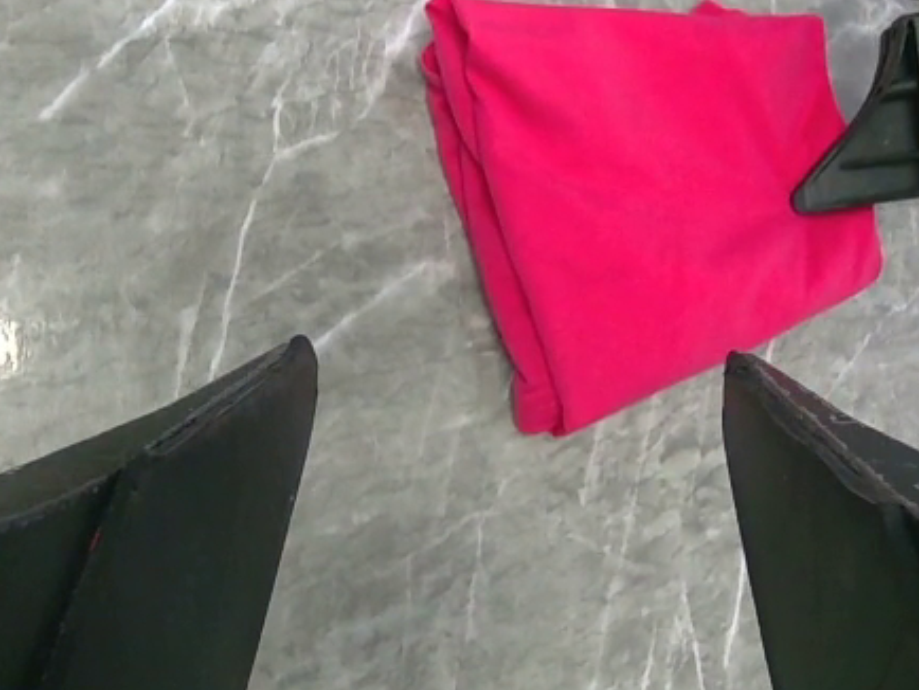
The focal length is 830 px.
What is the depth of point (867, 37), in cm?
58.6
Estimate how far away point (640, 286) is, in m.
0.392
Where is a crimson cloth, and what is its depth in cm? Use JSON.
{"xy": [625, 151], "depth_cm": 39.8}
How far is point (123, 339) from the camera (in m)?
0.297
